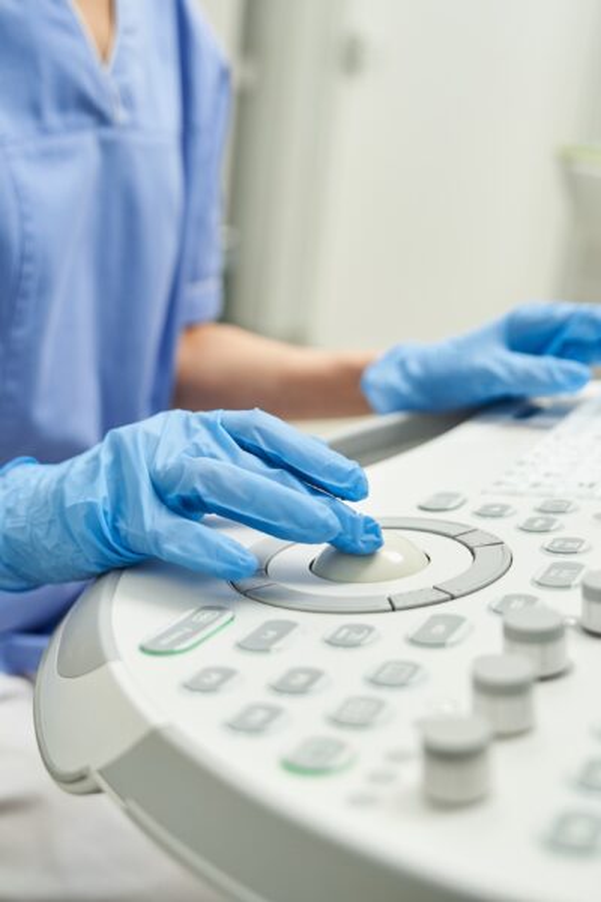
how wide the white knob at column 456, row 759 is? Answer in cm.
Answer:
1.7 centimetres
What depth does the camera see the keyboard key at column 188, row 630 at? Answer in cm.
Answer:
56.3 centimetres
